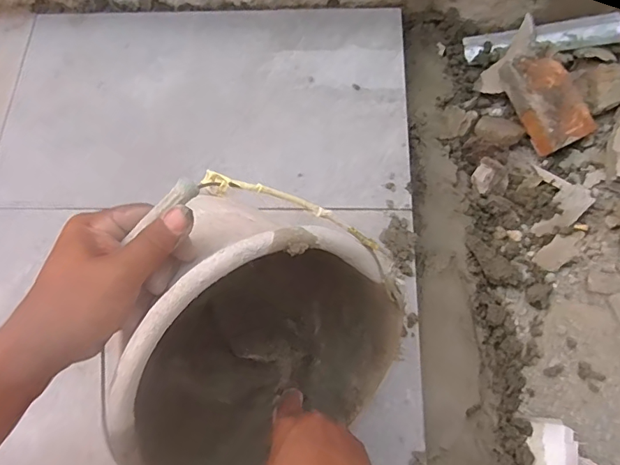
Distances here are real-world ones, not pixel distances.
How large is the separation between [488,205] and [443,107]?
16.7 cm

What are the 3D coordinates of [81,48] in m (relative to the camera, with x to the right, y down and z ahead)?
(-0.360, -0.290, 0.745)

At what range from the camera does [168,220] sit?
307mm

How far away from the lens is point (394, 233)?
1.996 ft

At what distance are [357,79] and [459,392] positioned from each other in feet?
1.504

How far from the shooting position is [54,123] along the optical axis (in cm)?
69.0

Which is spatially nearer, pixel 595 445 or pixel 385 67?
pixel 595 445

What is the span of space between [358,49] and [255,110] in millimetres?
188

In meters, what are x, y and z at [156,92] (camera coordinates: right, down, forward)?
(-0.232, -0.212, 0.711)

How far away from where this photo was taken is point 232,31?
2.460 feet

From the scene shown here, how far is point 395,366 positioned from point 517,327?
0.629ft

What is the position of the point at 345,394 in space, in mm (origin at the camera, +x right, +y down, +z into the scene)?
(38, 174, 501)

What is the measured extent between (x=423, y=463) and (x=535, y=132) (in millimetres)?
478

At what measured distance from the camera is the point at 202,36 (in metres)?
0.750

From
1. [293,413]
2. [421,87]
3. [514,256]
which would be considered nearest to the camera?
[293,413]

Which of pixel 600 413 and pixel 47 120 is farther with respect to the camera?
pixel 47 120

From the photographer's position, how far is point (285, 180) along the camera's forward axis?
0.640 meters

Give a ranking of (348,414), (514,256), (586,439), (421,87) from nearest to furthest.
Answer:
(348,414)
(586,439)
(514,256)
(421,87)

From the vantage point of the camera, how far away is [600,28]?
2.305 feet

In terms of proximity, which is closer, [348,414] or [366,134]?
[348,414]

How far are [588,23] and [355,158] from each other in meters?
0.426

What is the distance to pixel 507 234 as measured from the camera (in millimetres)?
669

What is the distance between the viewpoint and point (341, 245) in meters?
0.354
